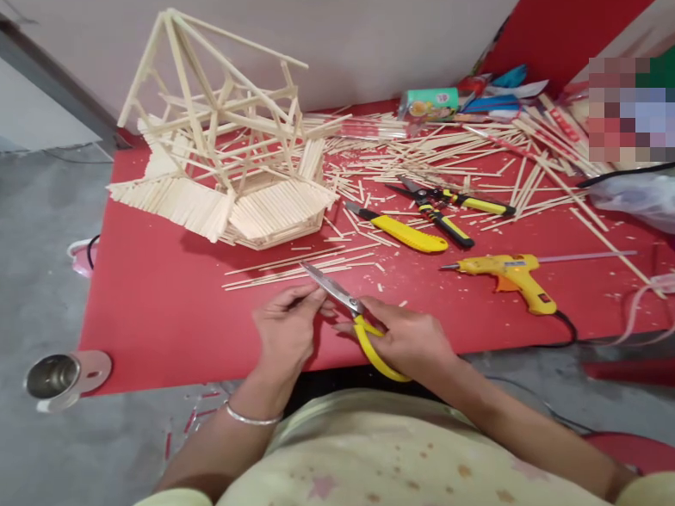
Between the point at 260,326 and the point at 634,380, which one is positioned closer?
the point at 260,326

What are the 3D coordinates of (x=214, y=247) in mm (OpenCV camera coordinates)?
(-208, -12, 435)

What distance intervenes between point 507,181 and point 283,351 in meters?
0.499

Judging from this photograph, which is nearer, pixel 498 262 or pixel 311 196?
pixel 311 196

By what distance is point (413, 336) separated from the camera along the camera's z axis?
282 mm

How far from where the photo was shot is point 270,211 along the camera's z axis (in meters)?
0.290

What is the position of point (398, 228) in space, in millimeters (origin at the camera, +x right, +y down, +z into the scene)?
(91, -49, 428)

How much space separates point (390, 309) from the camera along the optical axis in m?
0.306

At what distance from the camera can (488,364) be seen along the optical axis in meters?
1.000

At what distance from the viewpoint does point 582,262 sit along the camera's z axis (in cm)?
42.9

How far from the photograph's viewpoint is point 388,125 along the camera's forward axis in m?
0.513

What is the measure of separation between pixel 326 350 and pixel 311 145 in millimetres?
348

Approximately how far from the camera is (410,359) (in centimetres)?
28.2

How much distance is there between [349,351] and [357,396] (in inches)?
4.43

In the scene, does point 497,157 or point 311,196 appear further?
point 497,157

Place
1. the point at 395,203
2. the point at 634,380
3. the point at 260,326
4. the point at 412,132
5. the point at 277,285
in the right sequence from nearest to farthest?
the point at 260,326
the point at 277,285
the point at 395,203
the point at 412,132
the point at 634,380

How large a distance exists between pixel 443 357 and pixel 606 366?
3.694 feet

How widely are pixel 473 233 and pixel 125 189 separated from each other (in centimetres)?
47.5

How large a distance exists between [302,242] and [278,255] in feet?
0.156

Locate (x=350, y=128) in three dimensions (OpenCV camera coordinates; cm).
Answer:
(2.0, -30.3, 50.7)

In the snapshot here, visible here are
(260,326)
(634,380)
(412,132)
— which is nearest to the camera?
(260,326)

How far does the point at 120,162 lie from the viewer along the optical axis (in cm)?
51.6

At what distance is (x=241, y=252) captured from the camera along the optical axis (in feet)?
1.406
